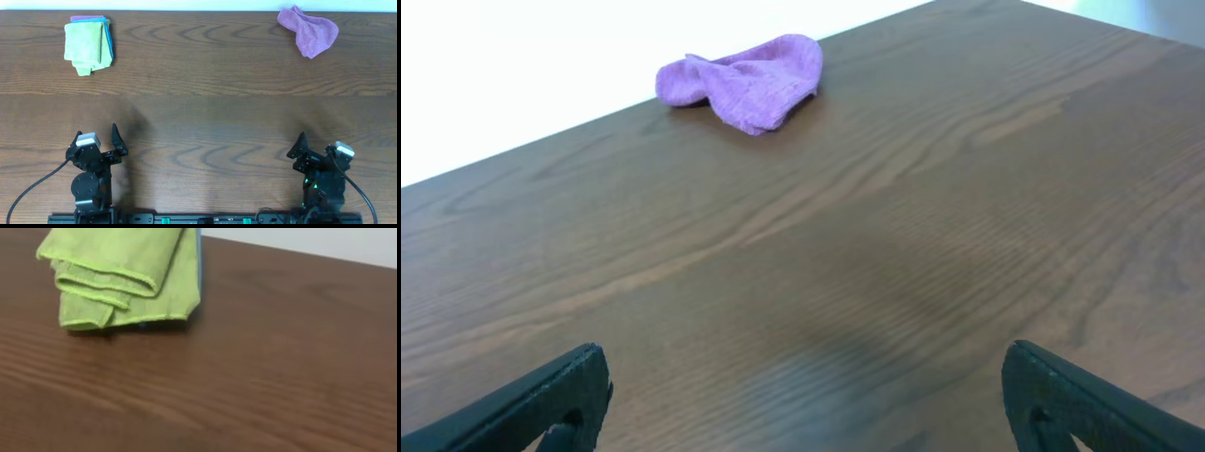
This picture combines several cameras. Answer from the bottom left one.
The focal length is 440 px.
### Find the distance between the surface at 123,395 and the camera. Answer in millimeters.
The camera is 346 mm from the surface at 123,395.

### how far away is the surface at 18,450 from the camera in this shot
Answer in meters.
Looks like 0.293 m.

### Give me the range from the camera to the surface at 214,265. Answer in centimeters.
Around 55.0 cm.

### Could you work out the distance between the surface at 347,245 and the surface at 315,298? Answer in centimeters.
It's about 16.0 cm.

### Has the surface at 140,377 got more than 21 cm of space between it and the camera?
yes

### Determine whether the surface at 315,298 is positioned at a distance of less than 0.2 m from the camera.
no

